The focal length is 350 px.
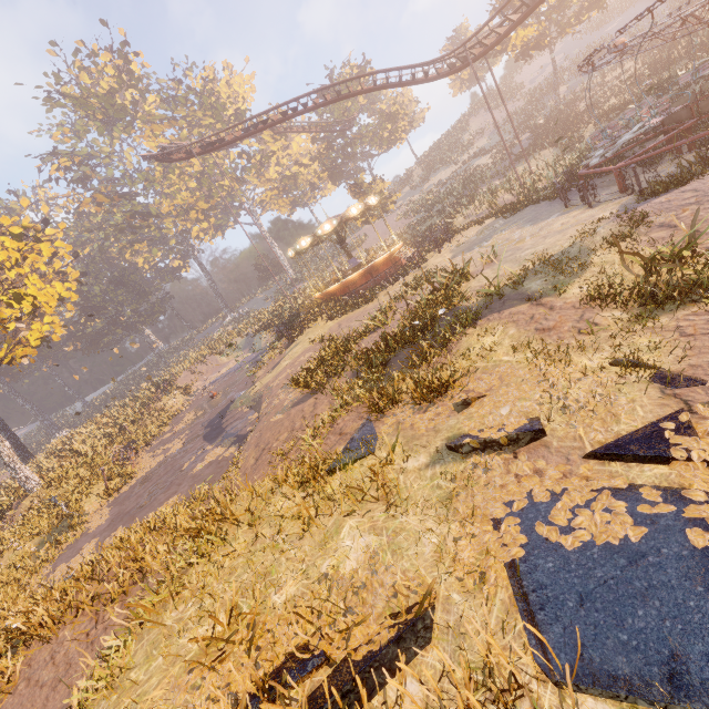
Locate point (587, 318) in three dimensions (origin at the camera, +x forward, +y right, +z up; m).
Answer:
(6.00, 3.95, 0.61)

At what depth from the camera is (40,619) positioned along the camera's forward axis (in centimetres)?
599

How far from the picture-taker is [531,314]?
7039mm

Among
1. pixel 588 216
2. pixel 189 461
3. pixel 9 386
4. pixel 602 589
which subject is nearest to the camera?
pixel 602 589

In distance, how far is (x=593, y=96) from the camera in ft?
112

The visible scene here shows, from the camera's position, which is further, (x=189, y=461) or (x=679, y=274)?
(x=189, y=461)

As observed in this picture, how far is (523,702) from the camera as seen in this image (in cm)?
244

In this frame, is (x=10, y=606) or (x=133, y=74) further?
(x=133, y=74)

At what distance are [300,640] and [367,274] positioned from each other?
2243 centimetres

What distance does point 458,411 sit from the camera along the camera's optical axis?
5328mm

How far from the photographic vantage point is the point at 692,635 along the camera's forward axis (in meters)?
2.25

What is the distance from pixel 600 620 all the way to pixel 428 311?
8.28 metres

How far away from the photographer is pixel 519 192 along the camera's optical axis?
74.6 feet

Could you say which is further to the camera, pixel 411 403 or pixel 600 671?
pixel 411 403

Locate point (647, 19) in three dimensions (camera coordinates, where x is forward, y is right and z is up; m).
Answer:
(39.88, 32.96, 37.69)

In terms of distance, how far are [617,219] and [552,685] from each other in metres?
9.95

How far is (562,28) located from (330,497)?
151 feet

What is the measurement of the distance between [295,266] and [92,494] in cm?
6214

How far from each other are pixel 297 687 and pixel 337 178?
196 ft

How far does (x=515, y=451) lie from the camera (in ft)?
14.2

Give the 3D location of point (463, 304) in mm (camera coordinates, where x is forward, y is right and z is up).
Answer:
(9961, 3066, 1416)

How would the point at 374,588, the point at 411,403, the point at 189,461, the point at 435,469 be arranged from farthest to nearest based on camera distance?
the point at 189,461, the point at 411,403, the point at 435,469, the point at 374,588

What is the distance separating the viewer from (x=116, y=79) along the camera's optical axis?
159 feet
